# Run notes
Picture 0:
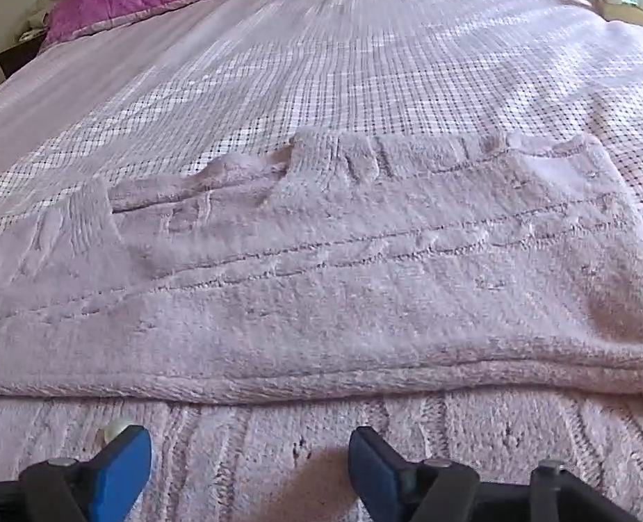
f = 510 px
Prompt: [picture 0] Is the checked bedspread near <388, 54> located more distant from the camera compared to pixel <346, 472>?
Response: Yes

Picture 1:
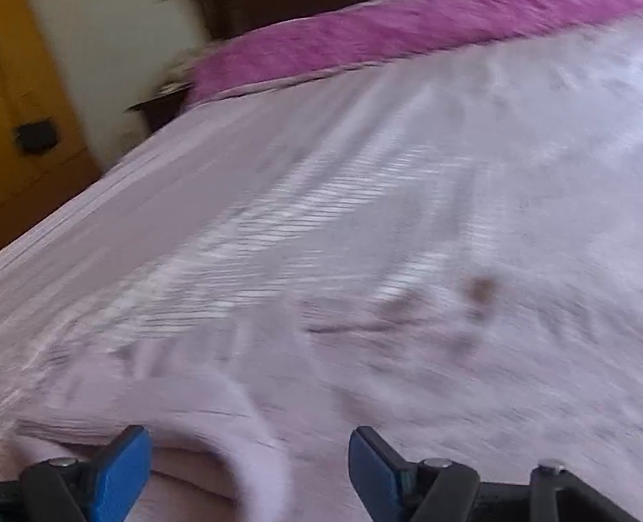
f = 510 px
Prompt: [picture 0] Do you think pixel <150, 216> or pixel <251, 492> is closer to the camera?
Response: Pixel <251, 492>

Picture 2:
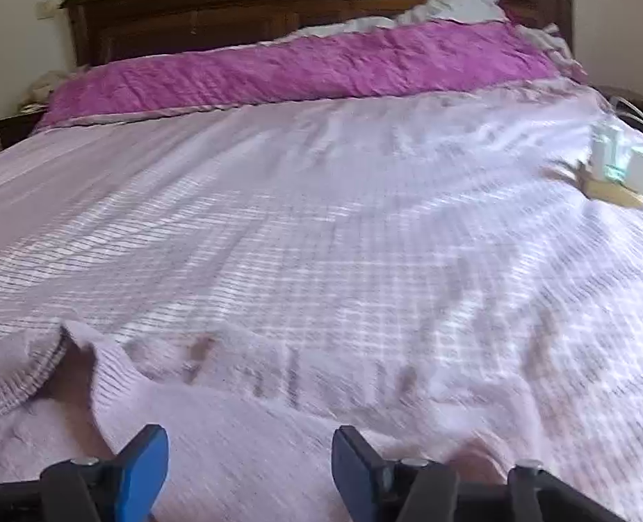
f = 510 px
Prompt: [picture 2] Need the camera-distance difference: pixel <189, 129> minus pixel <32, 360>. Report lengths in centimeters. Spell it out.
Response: Eighty-nine centimetres

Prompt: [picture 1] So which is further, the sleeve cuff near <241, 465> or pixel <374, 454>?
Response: The sleeve cuff near <241, 465>

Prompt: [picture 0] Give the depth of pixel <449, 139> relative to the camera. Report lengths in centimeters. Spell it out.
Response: Thirty-two centimetres

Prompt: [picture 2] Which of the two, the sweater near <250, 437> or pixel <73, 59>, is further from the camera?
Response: Pixel <73, 59>

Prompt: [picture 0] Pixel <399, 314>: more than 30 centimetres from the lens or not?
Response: No

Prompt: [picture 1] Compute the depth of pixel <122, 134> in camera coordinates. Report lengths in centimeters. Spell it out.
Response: Two hundred fifty-eight centimetres

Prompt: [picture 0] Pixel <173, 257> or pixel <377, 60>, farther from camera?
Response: Pixel <377, 60>

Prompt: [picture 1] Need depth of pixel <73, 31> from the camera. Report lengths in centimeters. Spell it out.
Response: Two hundred thirty-two centimetres

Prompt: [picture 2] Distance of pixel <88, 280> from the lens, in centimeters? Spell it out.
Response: Forty-six centimetres

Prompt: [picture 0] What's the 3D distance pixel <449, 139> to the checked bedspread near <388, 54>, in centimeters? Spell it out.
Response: Twenty-three centimetres

